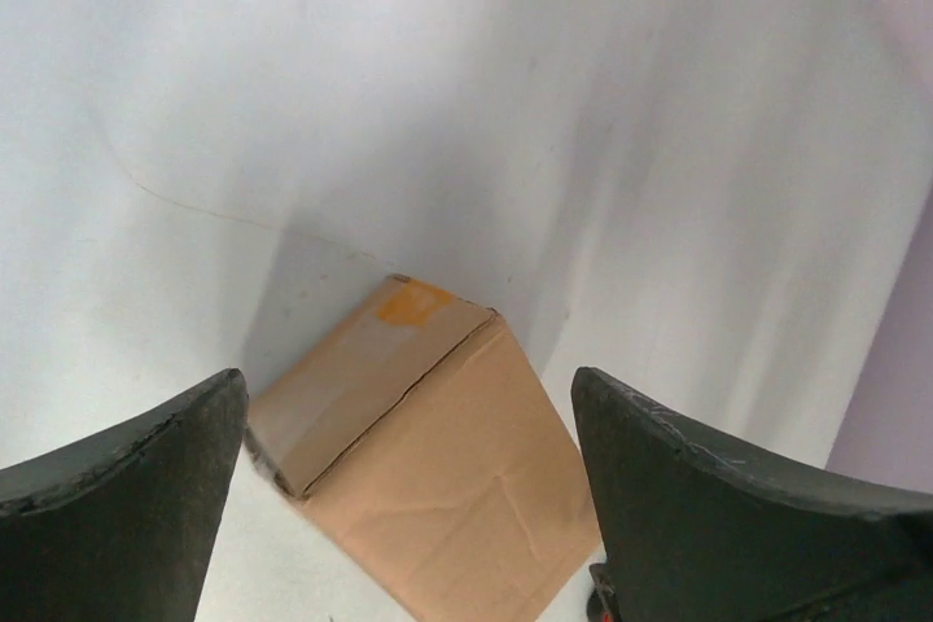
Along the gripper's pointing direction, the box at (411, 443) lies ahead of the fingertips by 0.9 inches.
